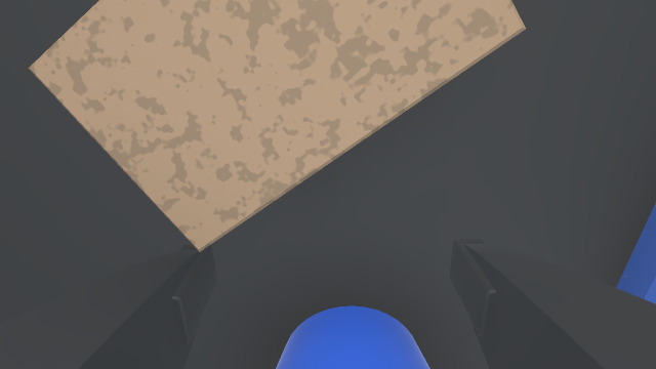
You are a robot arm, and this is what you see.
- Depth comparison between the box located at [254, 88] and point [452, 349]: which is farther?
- The farther one is point [452, 349].
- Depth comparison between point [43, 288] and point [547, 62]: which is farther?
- The farther one is point [43, 288].
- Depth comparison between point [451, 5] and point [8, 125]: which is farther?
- The farther one is point [8, 125].
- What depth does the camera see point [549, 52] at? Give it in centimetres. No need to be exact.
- 12 cm or so.
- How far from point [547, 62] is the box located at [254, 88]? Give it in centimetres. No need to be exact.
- ~11 cm
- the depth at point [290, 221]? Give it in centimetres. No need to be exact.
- It's roughly 15 cm from the lens.
